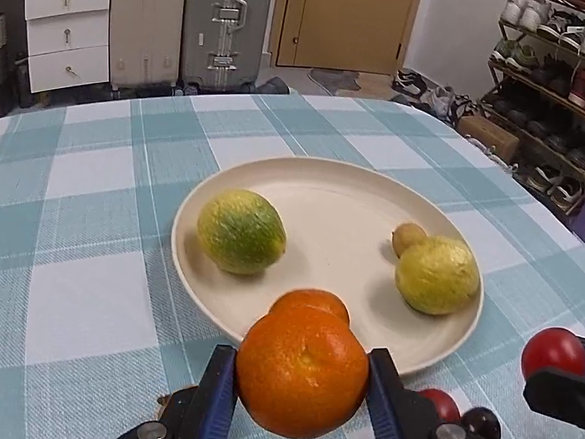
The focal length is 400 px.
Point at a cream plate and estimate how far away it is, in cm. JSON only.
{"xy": [345, 193], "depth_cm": 40.0}
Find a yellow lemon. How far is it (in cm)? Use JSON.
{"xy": [436, 275], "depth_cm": 26.7}
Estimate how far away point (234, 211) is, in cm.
26.8
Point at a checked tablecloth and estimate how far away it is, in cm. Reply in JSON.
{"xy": [55, 302], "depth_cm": 24.9}
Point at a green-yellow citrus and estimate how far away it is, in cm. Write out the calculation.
Location: (242, 233)
Endpoints: (208, 200), (272, 264)
Size in the image = √((272 - 208)² + (264 - 200)²) = 91 px
True size ≈ 6.5 cm
Depth = focal length × true size / size in the image = 400 × 6.5 / 91 = 28.6 cm
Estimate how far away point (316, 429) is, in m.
0.100
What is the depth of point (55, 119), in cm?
45.9
